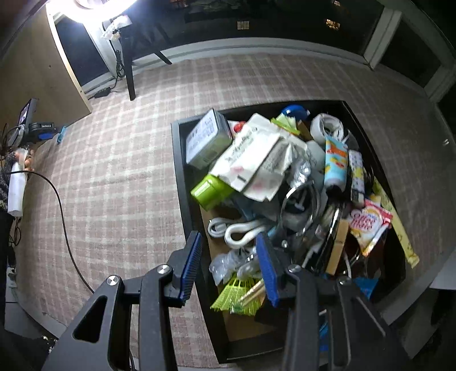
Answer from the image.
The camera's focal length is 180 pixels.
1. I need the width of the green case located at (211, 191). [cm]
roughly 3.1 cm
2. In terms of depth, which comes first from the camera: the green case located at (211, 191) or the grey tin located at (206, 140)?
The green case is in front.
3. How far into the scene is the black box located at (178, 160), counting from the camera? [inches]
8.3 in.
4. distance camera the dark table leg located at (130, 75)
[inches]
About 10.2 in.
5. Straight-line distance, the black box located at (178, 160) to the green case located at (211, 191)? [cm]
approx 7.9 cm
